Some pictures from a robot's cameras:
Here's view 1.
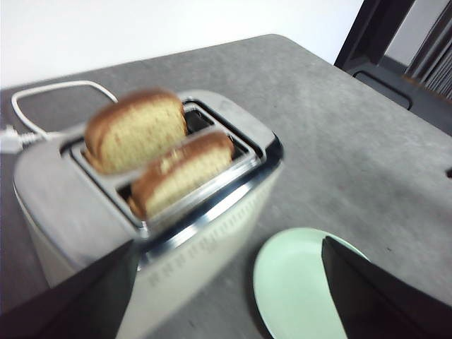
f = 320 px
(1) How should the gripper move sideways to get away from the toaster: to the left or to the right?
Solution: right
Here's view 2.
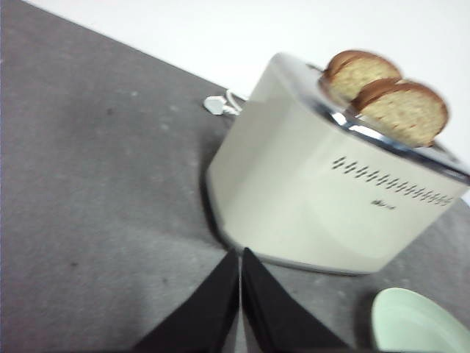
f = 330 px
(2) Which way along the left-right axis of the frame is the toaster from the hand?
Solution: right
